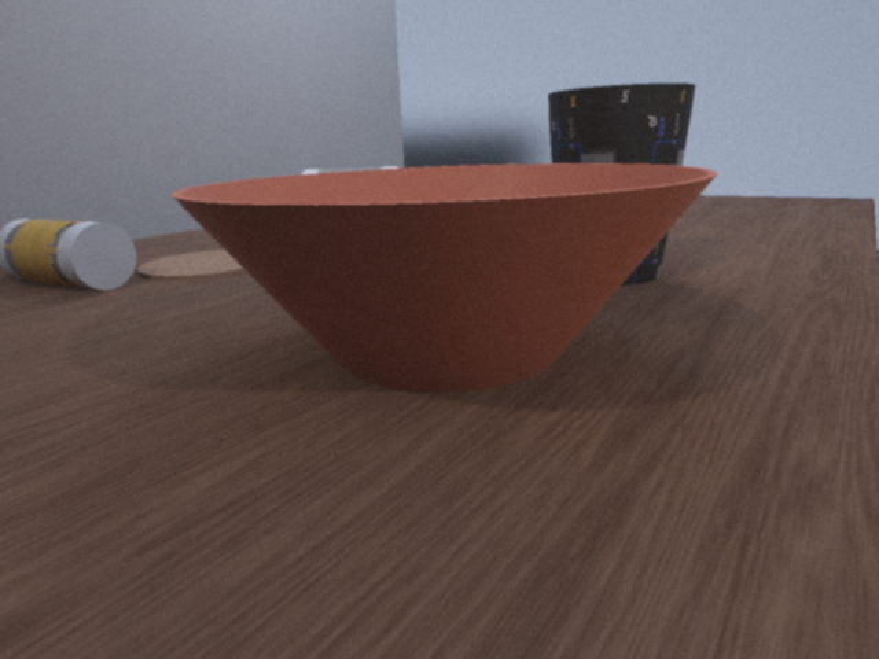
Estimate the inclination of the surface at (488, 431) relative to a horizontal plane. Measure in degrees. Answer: 0
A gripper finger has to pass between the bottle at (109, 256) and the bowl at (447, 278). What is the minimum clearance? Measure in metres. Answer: 0.165
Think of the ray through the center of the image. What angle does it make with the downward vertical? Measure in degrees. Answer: 72
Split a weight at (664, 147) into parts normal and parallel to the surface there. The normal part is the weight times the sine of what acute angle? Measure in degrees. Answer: 5
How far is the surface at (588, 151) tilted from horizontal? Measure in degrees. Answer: 85
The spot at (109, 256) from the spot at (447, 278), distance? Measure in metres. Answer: 0.316
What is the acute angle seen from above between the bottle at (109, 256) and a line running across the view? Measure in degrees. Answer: 27
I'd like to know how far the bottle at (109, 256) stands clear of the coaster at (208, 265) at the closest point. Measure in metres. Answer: 0.011
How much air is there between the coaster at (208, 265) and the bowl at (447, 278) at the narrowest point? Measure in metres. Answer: 0.142
